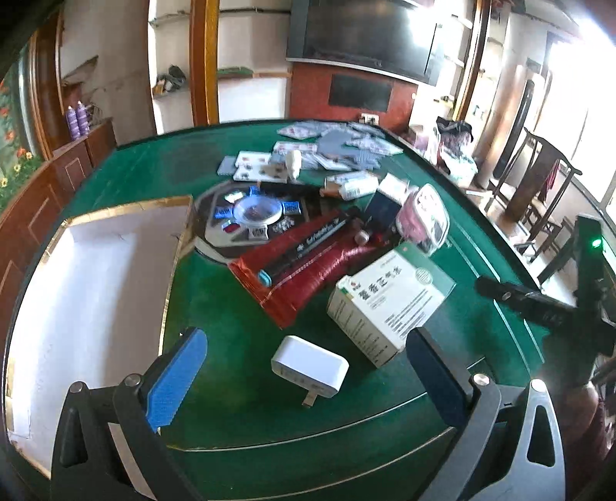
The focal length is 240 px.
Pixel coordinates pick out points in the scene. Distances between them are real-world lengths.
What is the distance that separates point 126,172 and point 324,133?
0.463 m

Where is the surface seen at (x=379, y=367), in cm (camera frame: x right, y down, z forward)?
(6.0, 8.9, 17.6)

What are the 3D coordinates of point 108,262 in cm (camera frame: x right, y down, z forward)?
(-24.5, 0.4, 21.6)

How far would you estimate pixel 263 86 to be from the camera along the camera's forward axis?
1.225 metres

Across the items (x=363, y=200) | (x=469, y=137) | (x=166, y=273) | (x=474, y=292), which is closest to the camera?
(x=166, y=273)

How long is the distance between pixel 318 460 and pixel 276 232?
23.5 centimetres

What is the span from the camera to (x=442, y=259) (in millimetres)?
273

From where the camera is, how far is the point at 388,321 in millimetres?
163

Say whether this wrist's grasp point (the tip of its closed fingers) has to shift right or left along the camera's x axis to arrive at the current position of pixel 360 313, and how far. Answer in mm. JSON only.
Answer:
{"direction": "right", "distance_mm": 40}

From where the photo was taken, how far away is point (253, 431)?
0.449 feet

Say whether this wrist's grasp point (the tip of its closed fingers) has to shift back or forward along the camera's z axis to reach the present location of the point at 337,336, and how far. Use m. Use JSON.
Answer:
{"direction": "forward", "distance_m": 0.066}

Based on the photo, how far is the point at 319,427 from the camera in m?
0.144

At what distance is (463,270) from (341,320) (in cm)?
19.5

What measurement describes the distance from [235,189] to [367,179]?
20.3 centimetres

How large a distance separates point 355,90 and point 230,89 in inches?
34.62

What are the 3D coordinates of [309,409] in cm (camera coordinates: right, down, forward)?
(0.2, 11.4, 15.3)

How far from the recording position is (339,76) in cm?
127.2

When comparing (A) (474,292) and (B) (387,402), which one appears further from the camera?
(A) (474,292)

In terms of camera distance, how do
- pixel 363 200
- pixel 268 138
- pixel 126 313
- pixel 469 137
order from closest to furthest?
pixel 126 313 → pixel 363 200 → pixel 268 138 → pixel 469 137

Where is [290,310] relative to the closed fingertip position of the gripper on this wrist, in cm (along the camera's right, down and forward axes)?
(-1.3, 0.8, 6.2)

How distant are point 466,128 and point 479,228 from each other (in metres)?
1.794

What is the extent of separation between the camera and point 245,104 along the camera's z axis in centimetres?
128.0

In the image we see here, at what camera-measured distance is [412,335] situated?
0.093 m

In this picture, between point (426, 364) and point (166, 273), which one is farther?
point (166, 273)

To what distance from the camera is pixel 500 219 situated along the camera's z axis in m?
0.945

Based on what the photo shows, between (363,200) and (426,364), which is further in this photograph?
(363,200)

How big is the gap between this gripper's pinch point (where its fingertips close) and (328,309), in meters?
0.074
